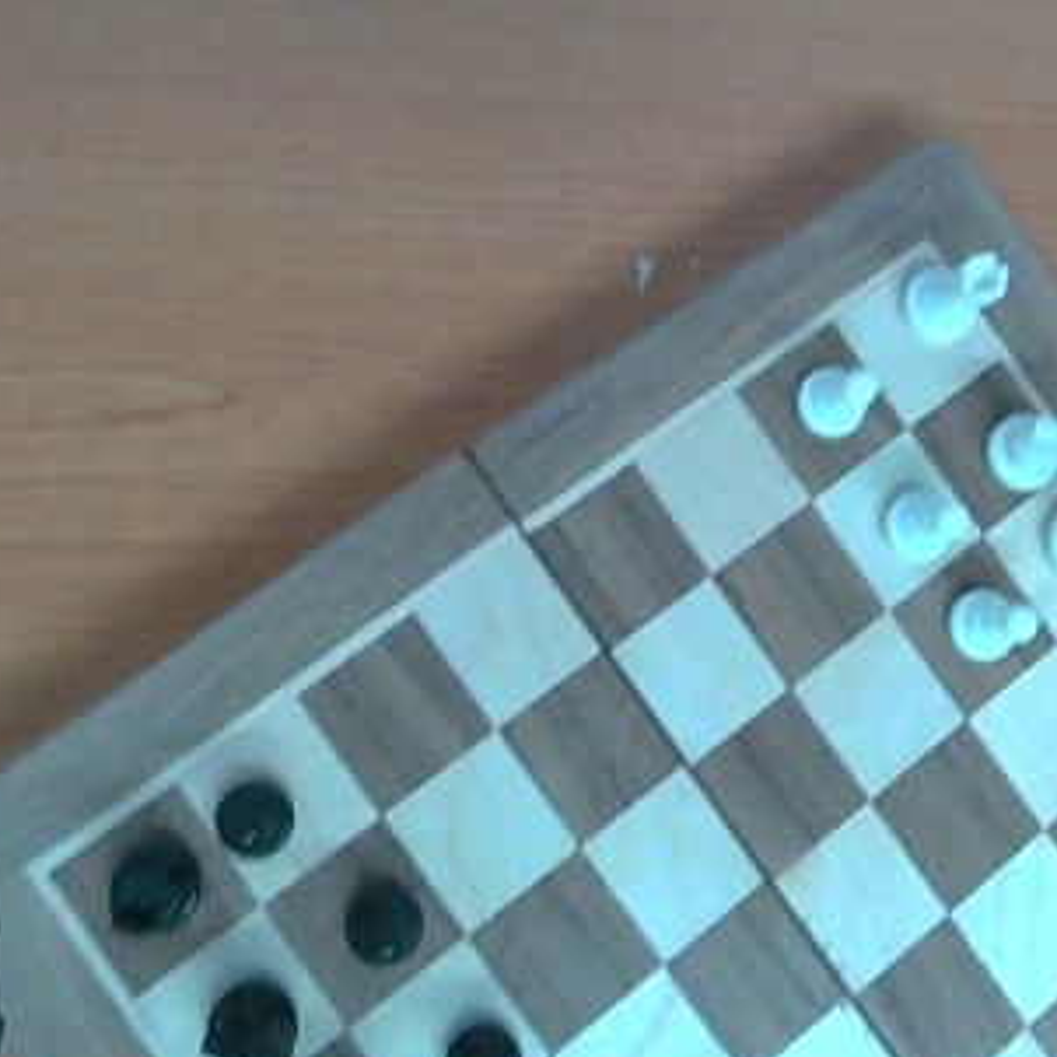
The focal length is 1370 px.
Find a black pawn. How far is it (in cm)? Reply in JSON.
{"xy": [162, 876], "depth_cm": 26.6}
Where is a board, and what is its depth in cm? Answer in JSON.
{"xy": [621, 691], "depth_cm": 29.7}
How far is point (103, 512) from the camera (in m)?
0.307
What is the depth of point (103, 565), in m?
0.305
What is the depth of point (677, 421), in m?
0.309
